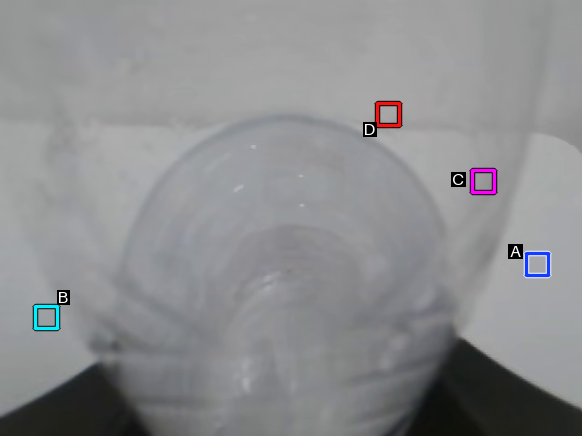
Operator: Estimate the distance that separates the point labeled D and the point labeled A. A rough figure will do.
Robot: approx. 18 centimetres
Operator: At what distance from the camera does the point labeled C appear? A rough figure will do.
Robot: approx. 36 centimetres
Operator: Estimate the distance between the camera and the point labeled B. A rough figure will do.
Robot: approx. 25 centimetres
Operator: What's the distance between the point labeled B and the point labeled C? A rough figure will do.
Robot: approx. 32 centimetres
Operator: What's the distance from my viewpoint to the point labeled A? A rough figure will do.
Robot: approx. 30 centimetres
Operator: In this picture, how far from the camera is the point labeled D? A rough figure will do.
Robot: approx. 41 centimetres
